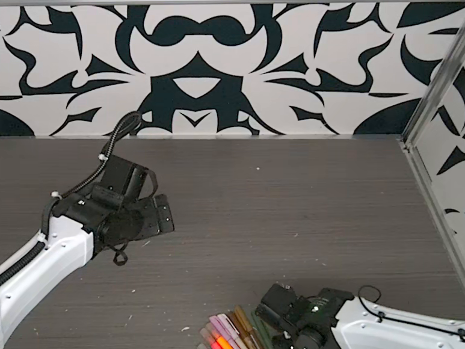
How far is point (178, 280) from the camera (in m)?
0.962
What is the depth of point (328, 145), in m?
1.262
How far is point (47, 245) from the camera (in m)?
0.539
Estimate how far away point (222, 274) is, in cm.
97.8
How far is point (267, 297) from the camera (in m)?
0.704
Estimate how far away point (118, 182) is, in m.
0.657
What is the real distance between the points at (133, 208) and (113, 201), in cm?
10.7
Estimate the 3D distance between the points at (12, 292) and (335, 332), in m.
0.405
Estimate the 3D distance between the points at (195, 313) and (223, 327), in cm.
6.3
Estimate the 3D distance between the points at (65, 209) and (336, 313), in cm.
38.6
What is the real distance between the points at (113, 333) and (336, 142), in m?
0.791
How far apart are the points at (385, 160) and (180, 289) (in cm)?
68.5
